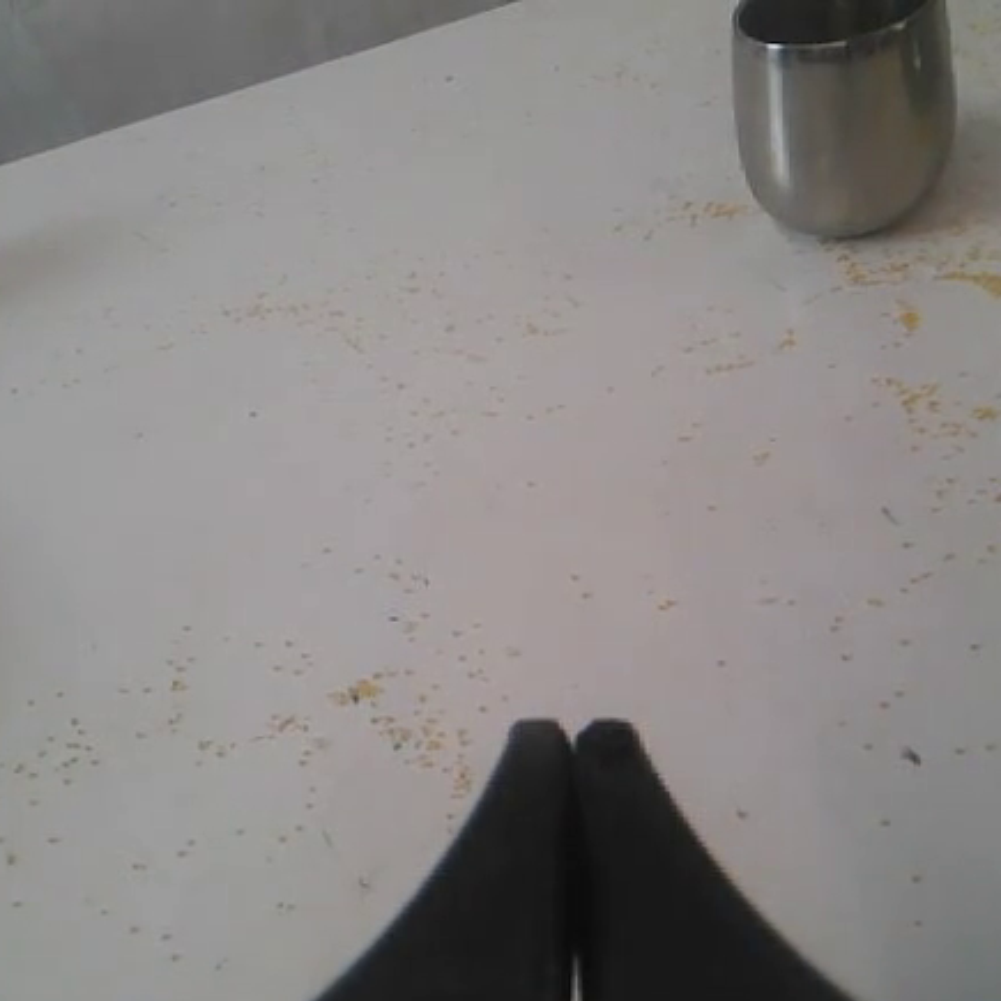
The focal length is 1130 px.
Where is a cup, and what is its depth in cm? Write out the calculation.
Position in the image: (843, 81)
Endpoints: (737, 118), (953, 118)
Size in the image = 953 - 737 = 216 px
Actual size ≈ 7.1 cm
Distance from the camera = focal length · actual size / size in the image = 1130 · 7.1 / 216 = 37.1 cm
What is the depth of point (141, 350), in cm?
47.9
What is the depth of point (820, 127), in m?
0.37
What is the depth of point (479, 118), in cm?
56.3
